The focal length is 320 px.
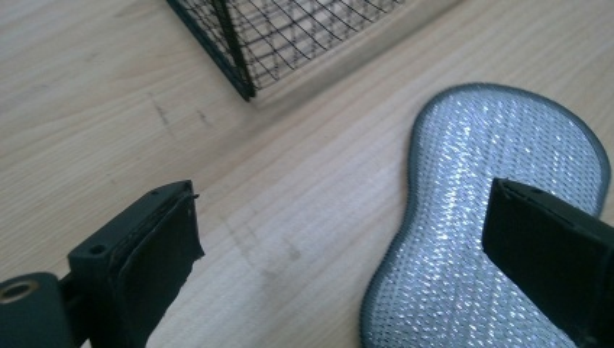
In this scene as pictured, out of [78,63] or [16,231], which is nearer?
[16,231]

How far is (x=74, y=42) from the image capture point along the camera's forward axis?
0.225 m

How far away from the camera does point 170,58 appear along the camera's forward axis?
21.5 cm

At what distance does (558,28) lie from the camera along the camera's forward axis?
0.209 m

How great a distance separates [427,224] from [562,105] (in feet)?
0.395

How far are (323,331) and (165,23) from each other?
9.00 inches

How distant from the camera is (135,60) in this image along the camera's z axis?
21.6 cm

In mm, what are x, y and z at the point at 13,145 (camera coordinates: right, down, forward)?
(-183, -18, 195)

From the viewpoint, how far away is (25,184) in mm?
185

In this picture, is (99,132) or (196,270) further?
(99,132)

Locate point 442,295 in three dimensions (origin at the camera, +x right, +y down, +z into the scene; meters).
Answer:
(0.060, 0.054, 0.140)

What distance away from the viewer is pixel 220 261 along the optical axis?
0.533 ft

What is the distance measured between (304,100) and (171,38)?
0.110m

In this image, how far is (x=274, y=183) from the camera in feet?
0.581

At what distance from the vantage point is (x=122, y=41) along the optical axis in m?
0.223

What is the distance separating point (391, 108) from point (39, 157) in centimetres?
21.7

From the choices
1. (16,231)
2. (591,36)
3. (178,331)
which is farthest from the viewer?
(591,36)
